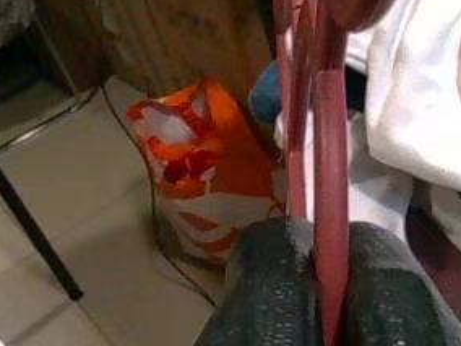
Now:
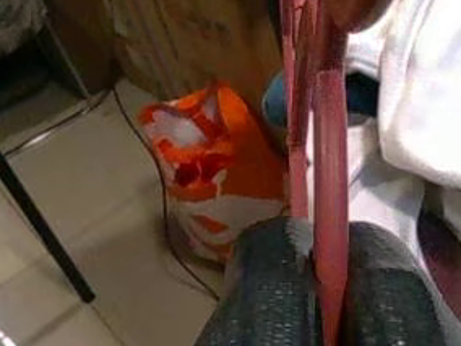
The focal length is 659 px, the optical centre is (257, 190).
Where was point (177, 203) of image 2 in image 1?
[166, 201]
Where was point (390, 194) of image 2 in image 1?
[377, 190]
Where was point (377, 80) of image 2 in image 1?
[364, 74]
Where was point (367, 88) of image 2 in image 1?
[355, 83]
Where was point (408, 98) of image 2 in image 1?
[395, 93]
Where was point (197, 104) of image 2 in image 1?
[186, 101]
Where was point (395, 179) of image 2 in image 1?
[382, 175]
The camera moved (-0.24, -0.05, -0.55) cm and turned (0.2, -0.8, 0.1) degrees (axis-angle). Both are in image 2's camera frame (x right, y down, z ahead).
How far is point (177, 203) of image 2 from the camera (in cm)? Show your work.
Same point in image 1: (166, 201)
Lens distortion: small
Corrected for the turn = (166, 201) rotated by (-0.2, 0.8, -0.1) degrees = (175, 203)
Parallax in x = 175 - 177 = -2 px, too small to triangulate
Depth ~ 120.3 cm
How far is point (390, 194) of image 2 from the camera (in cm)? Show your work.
Same point in image 1: (377, 190)
Lens distortion: small
Corrected for the turn = (377, 190) rotated by (-0.2, 0.8, -0.1) degrees = (387, 192)
Parallax in x = 387 - 390 = -3 px, too small to triangulate
Depth ~ 26.9 cm
